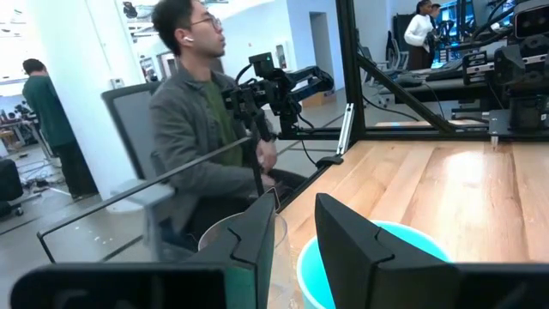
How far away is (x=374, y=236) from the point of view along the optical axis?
0.071 meters

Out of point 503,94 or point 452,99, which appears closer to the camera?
point 503,94

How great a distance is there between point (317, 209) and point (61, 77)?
110.10 inches

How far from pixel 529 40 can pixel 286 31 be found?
171.31 inches

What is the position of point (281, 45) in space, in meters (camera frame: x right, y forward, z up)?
(0.124, 4.448, 1.787)

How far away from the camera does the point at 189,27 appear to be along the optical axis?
731 mm

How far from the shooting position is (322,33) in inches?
182.74

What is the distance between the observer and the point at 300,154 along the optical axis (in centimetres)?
77.7

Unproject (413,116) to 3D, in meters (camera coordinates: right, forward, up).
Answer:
(0.390, 0.773, 0.113)

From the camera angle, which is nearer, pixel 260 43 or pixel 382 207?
pixel 382 207

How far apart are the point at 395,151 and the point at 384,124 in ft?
0.521

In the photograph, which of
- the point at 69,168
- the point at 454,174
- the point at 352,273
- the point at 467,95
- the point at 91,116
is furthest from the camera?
the point at 69,168

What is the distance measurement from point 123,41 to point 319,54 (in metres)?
3.187

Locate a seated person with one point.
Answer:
(197,147)

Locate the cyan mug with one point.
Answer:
(317, 272)

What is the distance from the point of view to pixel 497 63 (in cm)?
46.0

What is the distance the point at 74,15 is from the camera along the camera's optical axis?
217.3cm

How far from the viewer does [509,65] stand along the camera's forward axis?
1.457ft

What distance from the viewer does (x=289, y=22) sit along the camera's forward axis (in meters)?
4.372
